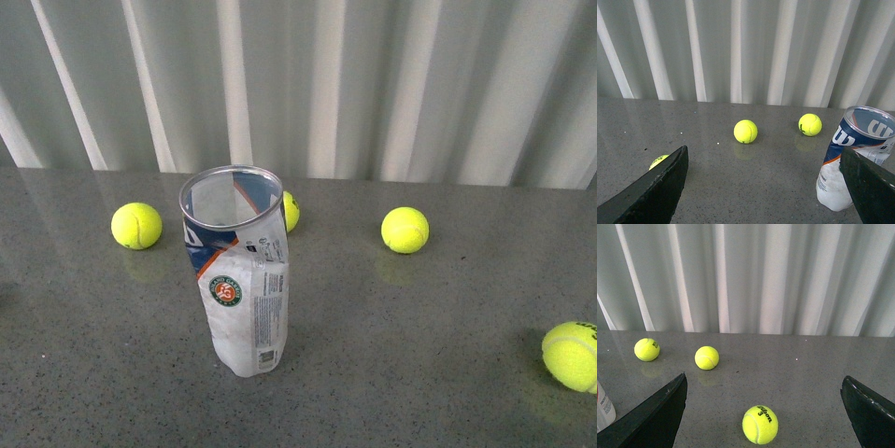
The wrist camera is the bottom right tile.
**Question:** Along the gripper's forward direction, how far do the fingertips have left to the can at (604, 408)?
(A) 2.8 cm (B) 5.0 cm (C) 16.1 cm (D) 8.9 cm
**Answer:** C

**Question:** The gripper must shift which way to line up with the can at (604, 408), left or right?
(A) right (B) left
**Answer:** B

